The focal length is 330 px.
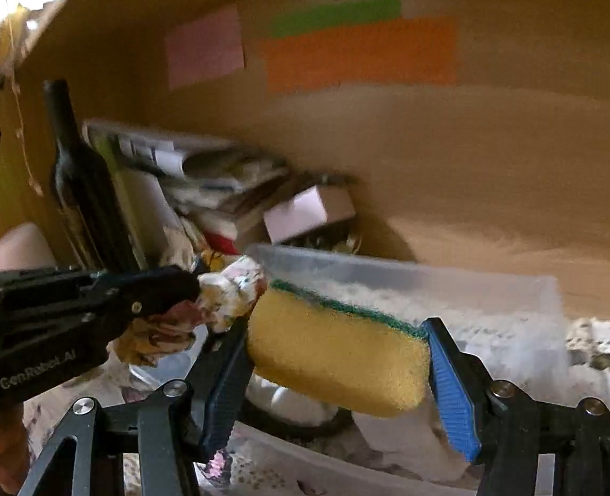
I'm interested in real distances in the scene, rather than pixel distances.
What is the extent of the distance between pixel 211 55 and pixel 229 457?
0.427m

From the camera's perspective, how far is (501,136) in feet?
0.815

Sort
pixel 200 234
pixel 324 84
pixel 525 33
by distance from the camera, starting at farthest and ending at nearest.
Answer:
pixel 200 234, pixel 324 84, pixel 525 33

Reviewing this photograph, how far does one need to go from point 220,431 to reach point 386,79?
1.012 ft

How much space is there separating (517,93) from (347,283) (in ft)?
0.775

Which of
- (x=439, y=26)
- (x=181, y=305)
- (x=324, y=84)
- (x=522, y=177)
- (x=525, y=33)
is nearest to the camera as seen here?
(x=181, y=305)

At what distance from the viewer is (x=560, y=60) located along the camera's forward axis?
0.181m

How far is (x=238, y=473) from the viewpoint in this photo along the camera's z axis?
0.177m

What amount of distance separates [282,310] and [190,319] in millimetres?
65

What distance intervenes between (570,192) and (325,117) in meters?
0.264

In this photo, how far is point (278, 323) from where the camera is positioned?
0.109 m

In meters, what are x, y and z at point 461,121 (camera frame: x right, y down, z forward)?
(0.142, -0.117, 0.263)

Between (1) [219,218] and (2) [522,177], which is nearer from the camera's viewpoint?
(2) [522,177]

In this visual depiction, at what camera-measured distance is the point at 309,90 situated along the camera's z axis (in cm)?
32.4

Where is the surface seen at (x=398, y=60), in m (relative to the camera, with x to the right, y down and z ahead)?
(0.084, -0.175, 0.262)

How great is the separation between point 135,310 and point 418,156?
11.00 inches

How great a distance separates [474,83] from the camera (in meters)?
0.238

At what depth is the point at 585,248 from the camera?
0.245 meters

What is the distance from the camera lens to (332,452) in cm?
18.7

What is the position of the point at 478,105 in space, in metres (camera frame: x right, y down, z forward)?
(0.153, -0.130, 0.246)

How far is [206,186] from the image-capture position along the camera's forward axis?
31.9 centimetres

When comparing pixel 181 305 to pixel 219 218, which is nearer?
pixel 181 305

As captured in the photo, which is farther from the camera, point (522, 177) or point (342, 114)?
point (342, 114)
